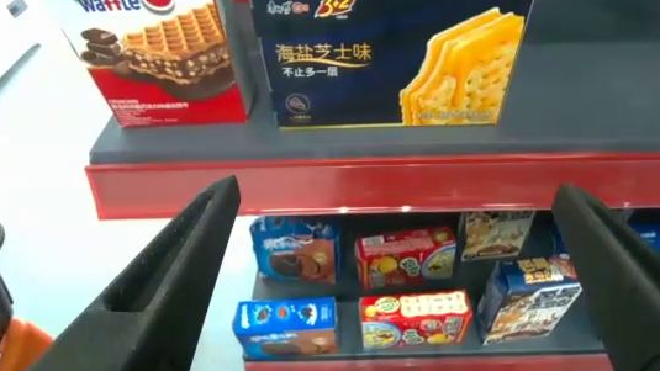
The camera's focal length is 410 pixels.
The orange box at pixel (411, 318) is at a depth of 23.2 inches.
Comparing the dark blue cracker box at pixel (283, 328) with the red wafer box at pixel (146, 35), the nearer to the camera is the red wafer box.
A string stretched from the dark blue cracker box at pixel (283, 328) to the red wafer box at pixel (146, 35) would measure 16.5 inches.
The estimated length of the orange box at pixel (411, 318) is 6.1 inches.
